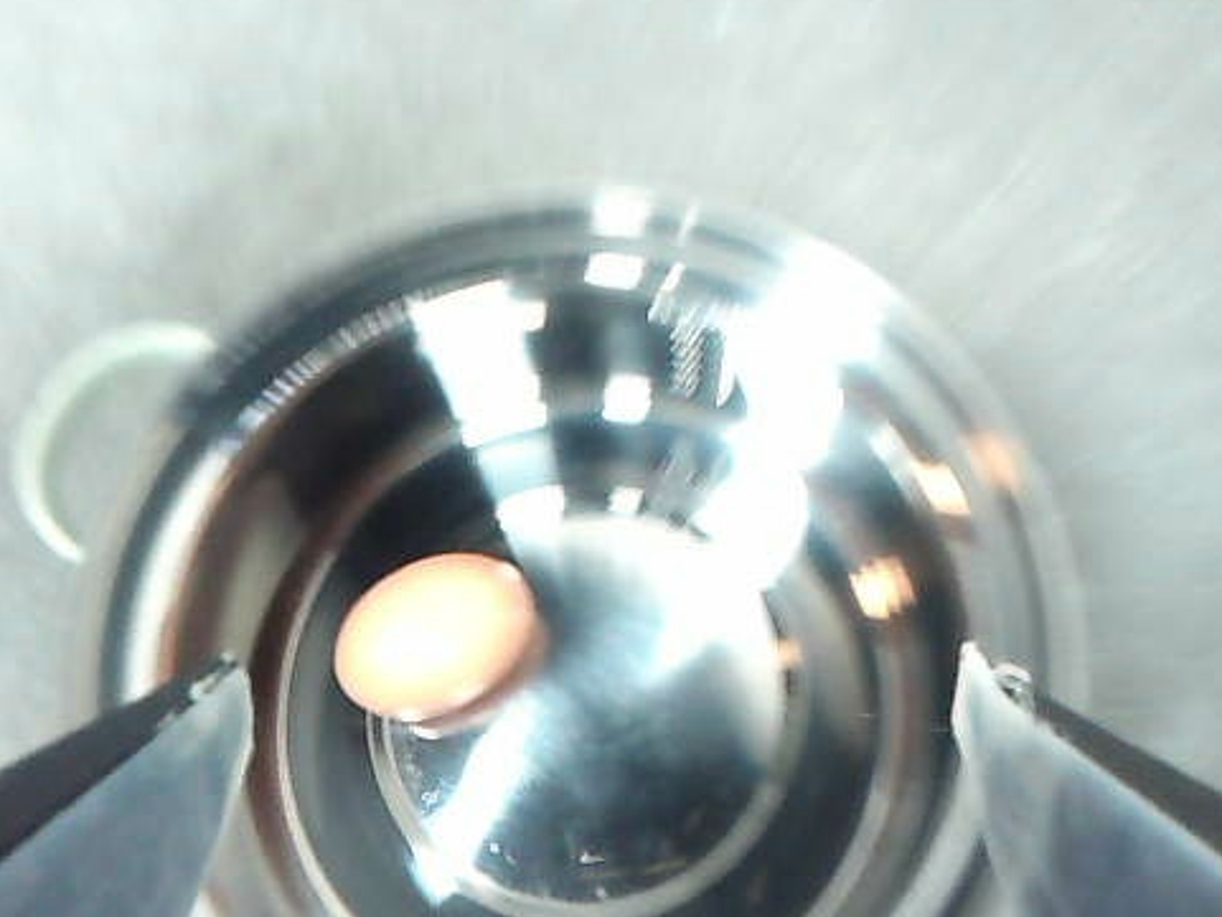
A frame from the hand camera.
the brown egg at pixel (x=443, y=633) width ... 4 centimeters
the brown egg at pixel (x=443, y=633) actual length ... 6 centimeters
